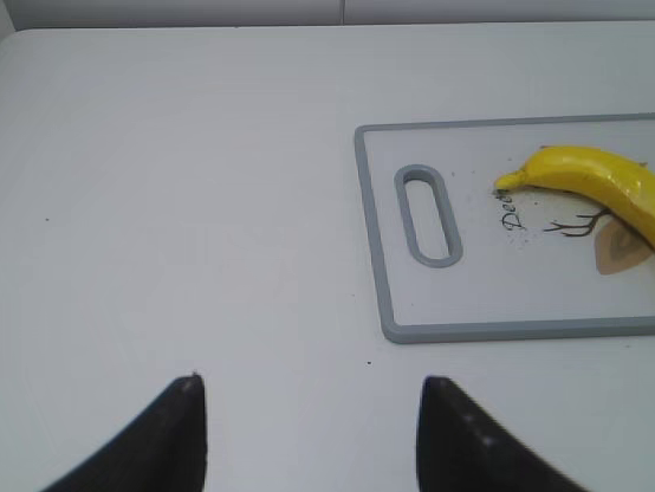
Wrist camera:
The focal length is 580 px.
### how much further does the gripper need to advance to be level with the banana
Measure in metres.
0.335m.

### how much to nudge the hand left or right for the banana
Measure in metres.
Right 0.222m.

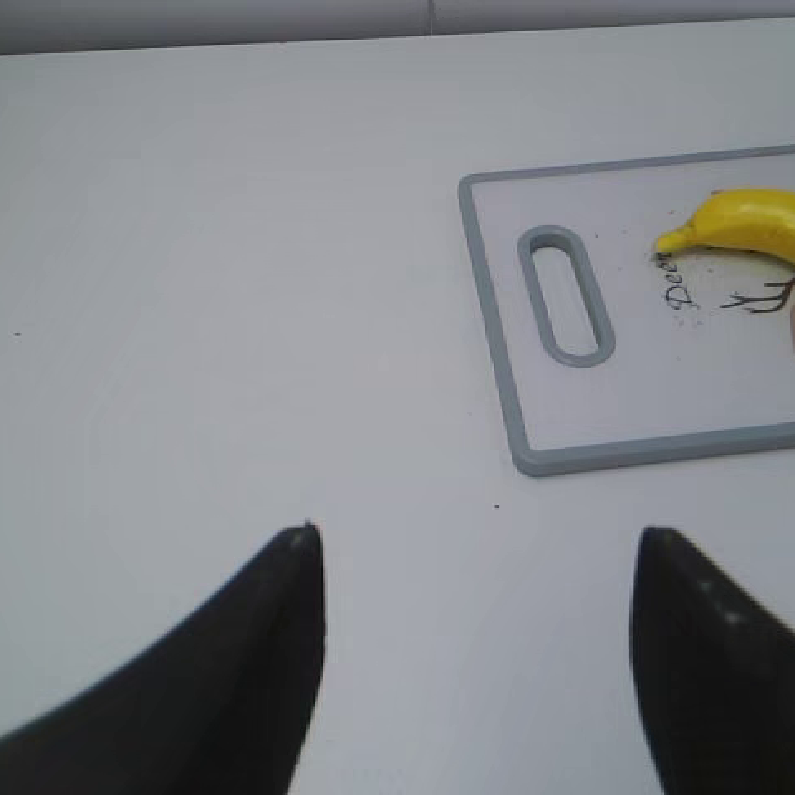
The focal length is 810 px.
### how much further does the gripper need to advance to be level with the banana
Measure in metres.
0.355m.

### how much to nudge the hand left or right for the banana
Measure in metres.
Right 0.174m.

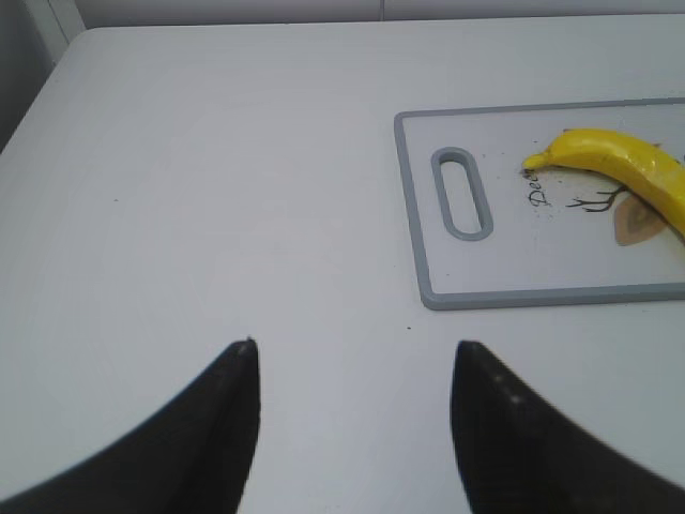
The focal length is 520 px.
### how much further does the gripper need to advance to be level with the banana
Measure in metres.
0.334m.

### how much to nudge the hand left or right for the banana
Measure in metres.
Right 0.221m.

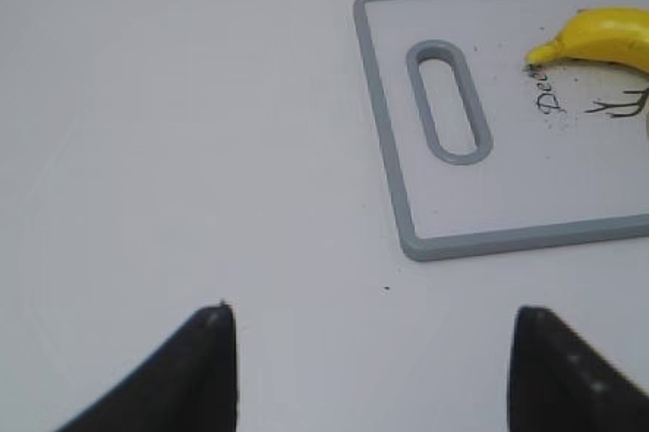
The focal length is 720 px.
### how much further does the gripper need to advance to be level with the banana
Measure in metres.
0.354m.

### how much to nudge the hand left or right for the banana
Measure in metres.
Right 0.175m.

